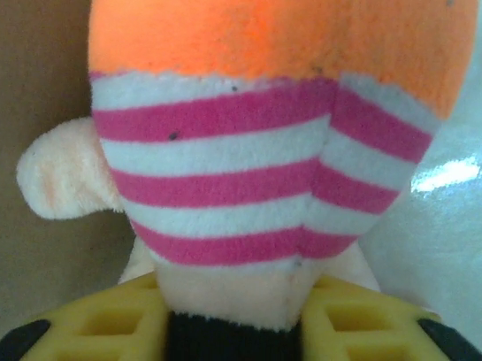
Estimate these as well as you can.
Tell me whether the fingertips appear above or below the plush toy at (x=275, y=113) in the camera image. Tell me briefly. The fingertips appear below the plush toy at (x=275, y=113) in the camera image.
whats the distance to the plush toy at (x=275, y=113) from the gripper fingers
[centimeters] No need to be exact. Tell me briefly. Something like 6 centimeters.
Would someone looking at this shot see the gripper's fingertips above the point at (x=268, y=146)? No.
